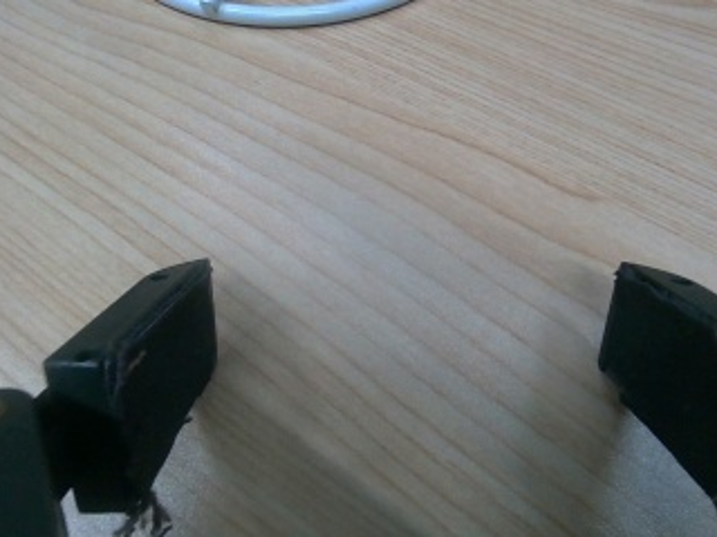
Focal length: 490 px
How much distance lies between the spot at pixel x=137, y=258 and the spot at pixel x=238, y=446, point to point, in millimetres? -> A string stretched from the spot at pixel x=137, y=258 to the spot at pixel x=238, y=446 would measure 51 mm.
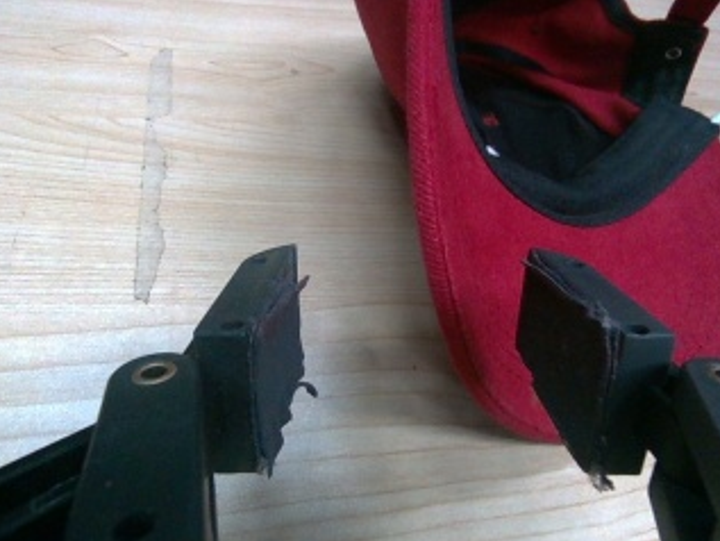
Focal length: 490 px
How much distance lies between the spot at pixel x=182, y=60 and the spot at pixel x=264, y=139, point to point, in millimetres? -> A string stretched from the spot at pixel x=182, y=60 to the spot at pixel x=264, y=139 would measure 68 mm.
